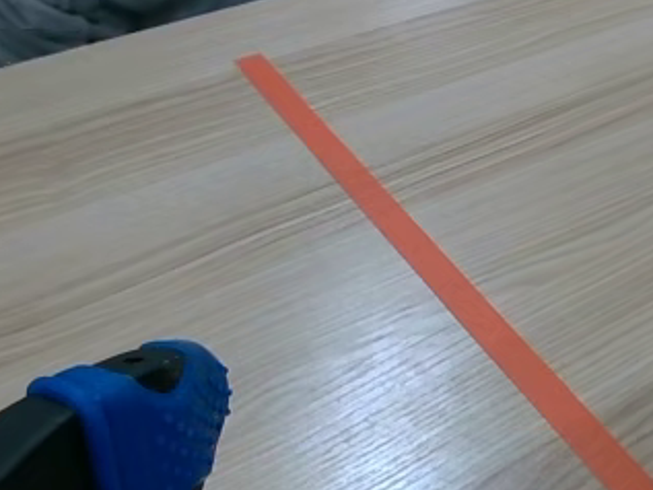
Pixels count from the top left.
(1) Along the viewing direction, how far away is the surface at column 476, row 173?
(a) 26 cm
(b) 46 cm
Solution: b
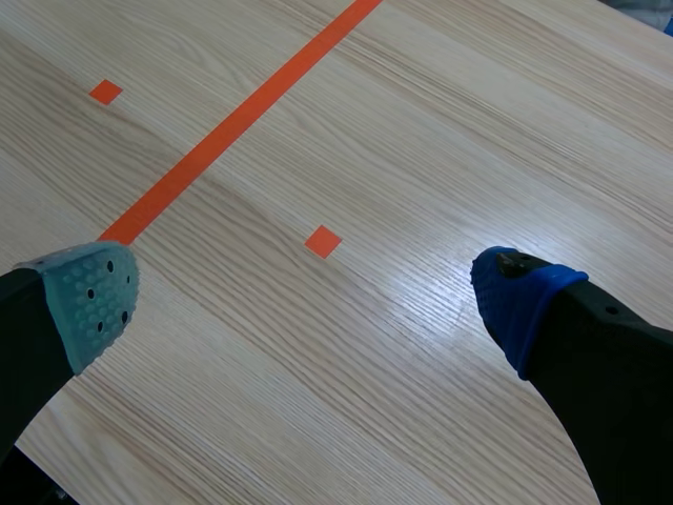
(2) Along the viewing direction, how far away is the surface at column 400, row 475?
(a) 15 cm
(b) 25 cm
(c) 42 cm
(d) 71 cm
Solution: b
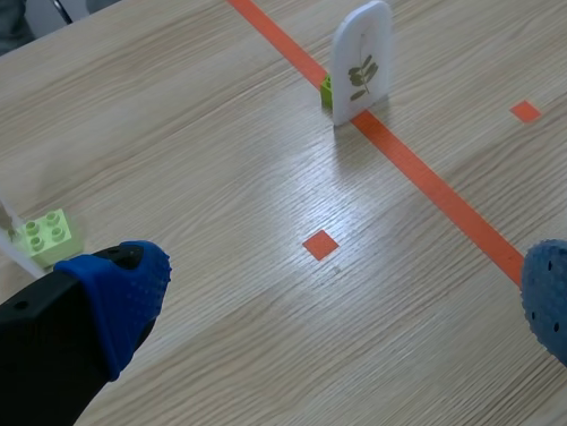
(3) Along the viewing direction, how far away is the surface at column 563, row 156?
(a) 34 cm
(b) 56 cm
Solution: a
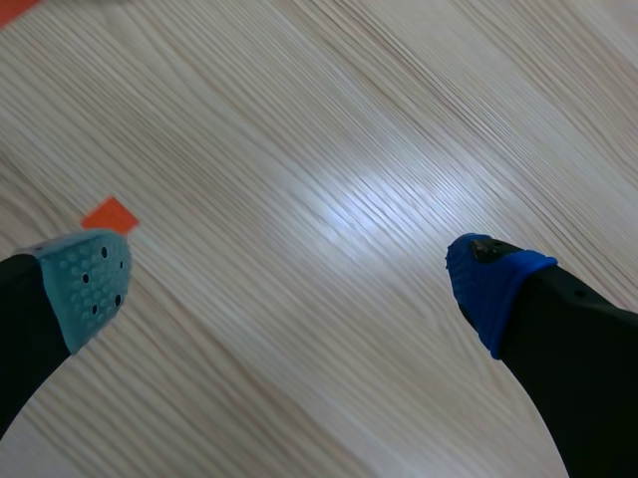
(4) Along the viewing direction, how far away is the surface at column 599, row 430?
(a) 7 cm
(b) 13 cm
Solution: a
